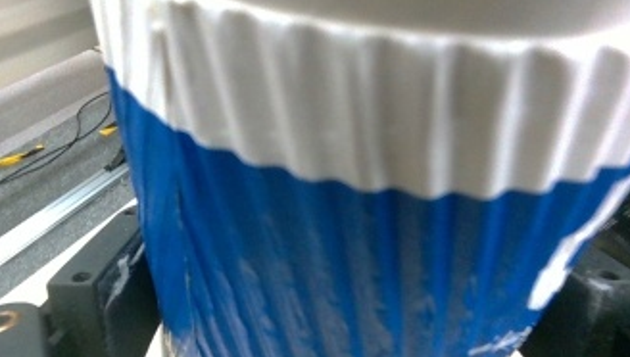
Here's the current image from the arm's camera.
Verify: pixel column 492, row 60 has smaller depth from the camera than pixel column 123, row 256. Return a boolean. True
Is pixel column 75, row 133 more than 100 centimetres from where the picture was taken? Return a boolean. True
Pixel column 481, row 350 is it farther from camera than pixel column 54, row 208? Return a boolean. False
